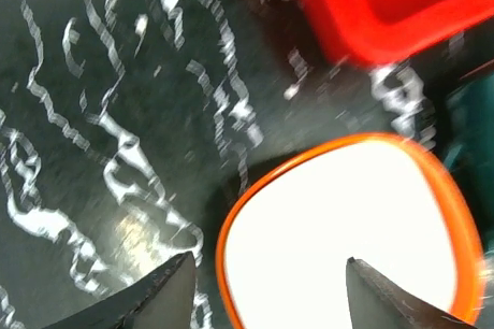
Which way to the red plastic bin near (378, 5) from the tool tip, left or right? Right
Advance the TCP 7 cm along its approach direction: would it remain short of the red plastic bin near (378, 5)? Yes
